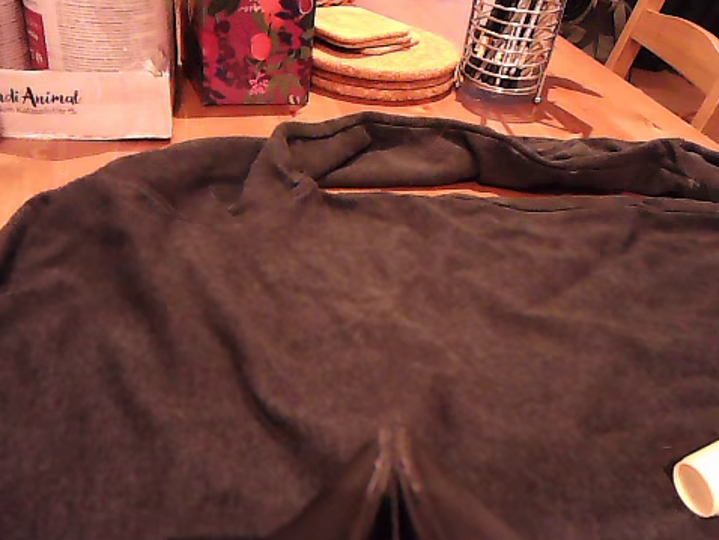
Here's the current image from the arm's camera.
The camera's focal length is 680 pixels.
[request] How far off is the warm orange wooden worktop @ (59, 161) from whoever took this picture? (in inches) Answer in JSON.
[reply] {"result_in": 18.5}
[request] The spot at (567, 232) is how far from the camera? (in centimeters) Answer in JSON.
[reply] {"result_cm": 48.3}
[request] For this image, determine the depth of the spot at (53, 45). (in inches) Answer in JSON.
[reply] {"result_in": 17.7}
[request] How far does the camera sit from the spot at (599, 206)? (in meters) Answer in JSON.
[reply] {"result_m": 0.514}
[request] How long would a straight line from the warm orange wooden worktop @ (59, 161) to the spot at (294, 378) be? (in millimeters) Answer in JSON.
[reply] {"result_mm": 269}
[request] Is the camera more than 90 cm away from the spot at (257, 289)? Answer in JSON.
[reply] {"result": false}
